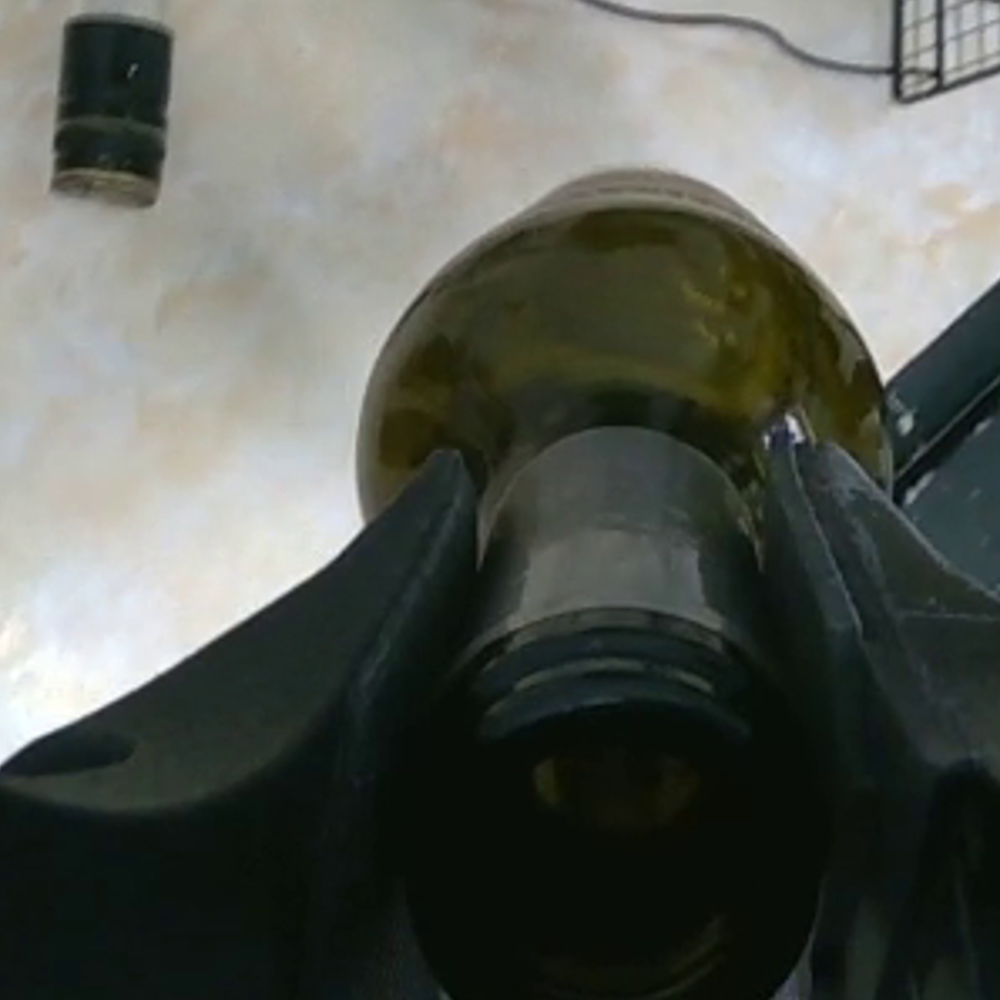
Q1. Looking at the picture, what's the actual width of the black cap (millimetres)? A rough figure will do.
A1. 27

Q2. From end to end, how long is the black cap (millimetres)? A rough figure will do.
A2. 49

